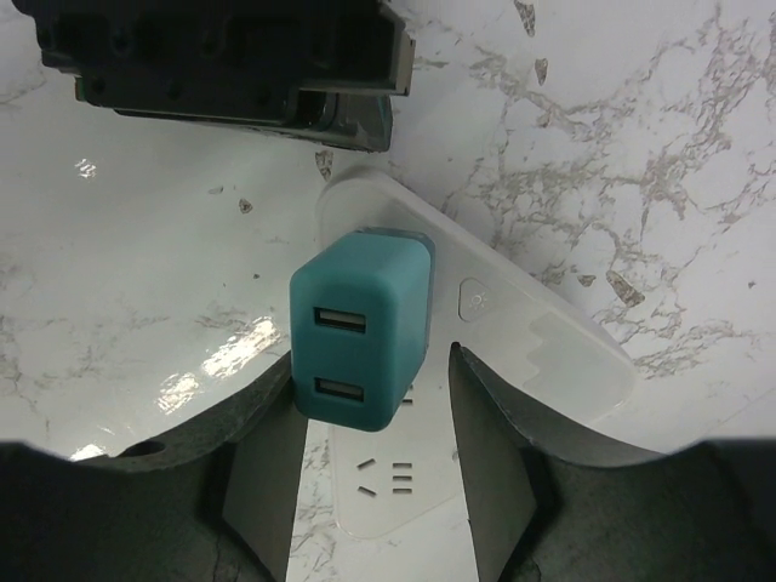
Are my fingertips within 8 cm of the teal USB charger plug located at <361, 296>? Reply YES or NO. YES.
